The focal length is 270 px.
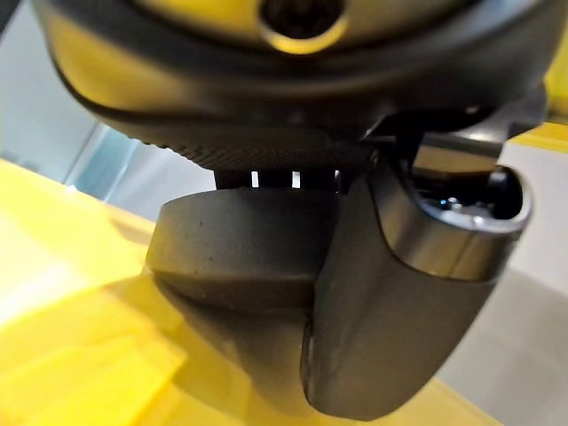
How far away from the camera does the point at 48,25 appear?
46 mm

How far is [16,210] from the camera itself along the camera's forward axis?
0.410 ft

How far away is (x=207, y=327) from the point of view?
10.1 cm

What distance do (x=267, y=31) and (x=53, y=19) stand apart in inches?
1.43

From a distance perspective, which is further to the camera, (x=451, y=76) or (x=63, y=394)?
(x=63, y=394)

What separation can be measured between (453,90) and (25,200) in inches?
7.25

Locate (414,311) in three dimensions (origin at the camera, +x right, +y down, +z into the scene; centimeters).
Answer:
(2.7, 2.1, 6.1)

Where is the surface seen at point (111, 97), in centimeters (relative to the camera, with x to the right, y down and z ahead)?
(-3.8, -2.5, 5.5)

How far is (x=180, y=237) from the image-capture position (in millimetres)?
103

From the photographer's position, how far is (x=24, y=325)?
78 millimetres

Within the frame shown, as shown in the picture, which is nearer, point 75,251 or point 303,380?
point 303,380

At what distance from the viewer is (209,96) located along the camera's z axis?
5.1 centimetres

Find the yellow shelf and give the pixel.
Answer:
[62,356]

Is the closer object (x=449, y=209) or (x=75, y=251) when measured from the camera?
(x=449, y=209)

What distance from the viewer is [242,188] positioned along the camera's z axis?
97 mm

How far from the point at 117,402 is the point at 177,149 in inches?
2.77

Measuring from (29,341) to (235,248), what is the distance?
0.204ft

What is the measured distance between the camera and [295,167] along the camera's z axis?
0.266 feet
